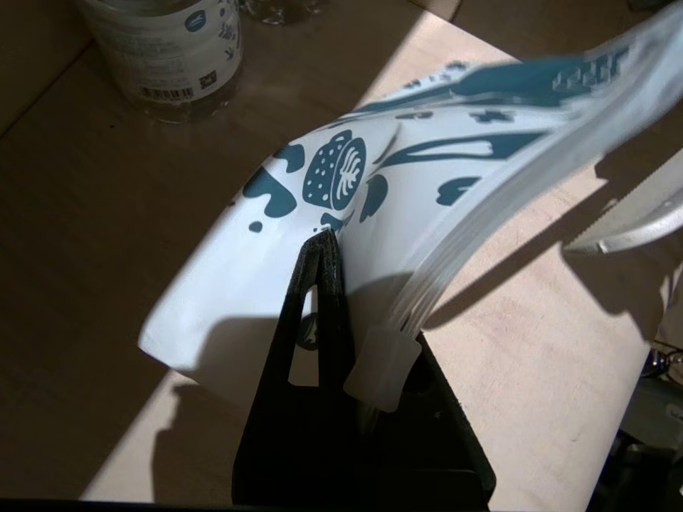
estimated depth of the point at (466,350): 23.2 centimetres
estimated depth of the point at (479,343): 23.4 centimetres
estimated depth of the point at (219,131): 25.0 centimetres
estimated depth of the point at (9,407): 19.6 centimetres
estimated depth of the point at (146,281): 22.1 centimetres
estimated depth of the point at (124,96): 24.8 centimetres
